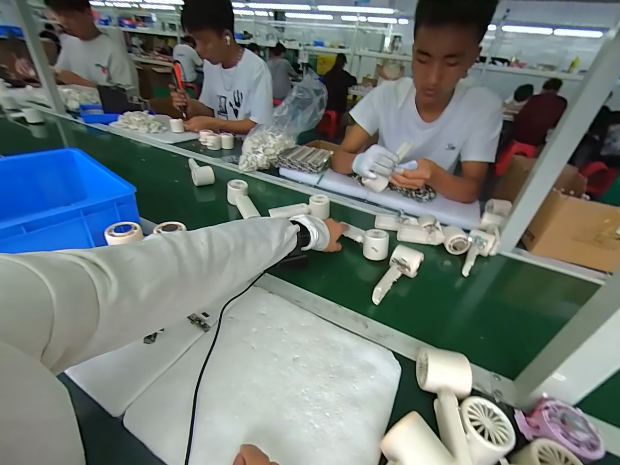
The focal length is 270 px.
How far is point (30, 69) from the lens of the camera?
146.6 cm

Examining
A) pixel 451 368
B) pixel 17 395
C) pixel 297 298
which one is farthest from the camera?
pixel 297 298

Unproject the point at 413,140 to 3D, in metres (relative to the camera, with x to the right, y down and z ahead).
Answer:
(0.367, -0.326, 0.961)

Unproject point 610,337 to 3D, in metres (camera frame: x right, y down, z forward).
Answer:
(0.311, 0.109, 0.280)

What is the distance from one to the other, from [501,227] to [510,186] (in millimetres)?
324

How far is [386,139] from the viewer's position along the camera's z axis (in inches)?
39.68

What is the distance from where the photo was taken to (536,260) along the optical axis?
0.68 m

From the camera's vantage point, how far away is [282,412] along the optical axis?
323mm

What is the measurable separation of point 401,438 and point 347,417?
2.64 inches

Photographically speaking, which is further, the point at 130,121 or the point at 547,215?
the point at 130,121

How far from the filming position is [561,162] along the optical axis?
565 mm

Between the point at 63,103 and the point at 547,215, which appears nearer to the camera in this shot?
the point at 547,215

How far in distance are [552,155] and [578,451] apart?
1.732ft

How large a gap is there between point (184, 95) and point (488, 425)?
144.7cm

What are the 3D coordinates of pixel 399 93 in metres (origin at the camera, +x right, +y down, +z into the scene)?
(0.299, -0.465, 0.906)

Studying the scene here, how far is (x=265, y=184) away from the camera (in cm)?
95.4

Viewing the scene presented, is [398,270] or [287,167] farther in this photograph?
[287,167]

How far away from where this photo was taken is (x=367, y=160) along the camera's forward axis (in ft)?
2.42

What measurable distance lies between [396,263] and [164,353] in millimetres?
417

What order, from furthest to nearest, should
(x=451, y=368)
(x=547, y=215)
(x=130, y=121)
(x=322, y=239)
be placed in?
(x=130, y=121)
(x=547, y=215)
(x=322, y=239)
(x=451, y=368)

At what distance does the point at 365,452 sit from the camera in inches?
11.84

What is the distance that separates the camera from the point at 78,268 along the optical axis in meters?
0.23

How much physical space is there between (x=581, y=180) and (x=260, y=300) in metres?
1.10
